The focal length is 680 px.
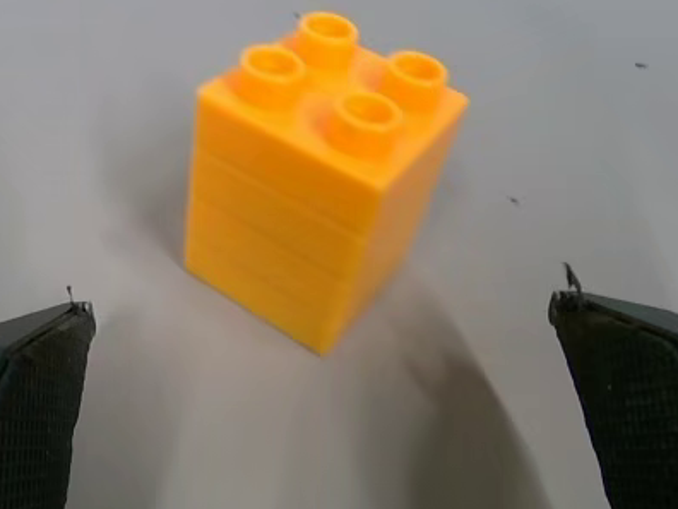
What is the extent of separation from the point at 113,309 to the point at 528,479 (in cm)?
7.2

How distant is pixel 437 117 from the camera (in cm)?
10.4

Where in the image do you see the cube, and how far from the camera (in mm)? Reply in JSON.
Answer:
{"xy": [321, 197], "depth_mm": 96}

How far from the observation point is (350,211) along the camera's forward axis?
3.75 inches

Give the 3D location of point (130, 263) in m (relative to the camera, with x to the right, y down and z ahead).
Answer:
(-0.037, 0.002, 0.119)

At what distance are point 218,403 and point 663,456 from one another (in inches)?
2.40

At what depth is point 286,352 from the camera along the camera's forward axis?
0.379 ft

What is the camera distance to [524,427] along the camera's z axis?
0.363 ft

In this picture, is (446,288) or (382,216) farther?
(446,288)

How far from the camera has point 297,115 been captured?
0.322 ft

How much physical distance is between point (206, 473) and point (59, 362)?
2.7cm

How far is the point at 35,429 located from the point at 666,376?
0.070 metres

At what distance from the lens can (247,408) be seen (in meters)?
0.105

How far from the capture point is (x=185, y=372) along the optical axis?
0.106 m

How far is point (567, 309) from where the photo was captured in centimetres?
10.3

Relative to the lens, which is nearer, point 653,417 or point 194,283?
point 653,417

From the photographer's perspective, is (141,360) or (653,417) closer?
(653,417)

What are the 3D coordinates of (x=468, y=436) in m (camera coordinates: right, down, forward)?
(0.021, 0.029, 0.109)
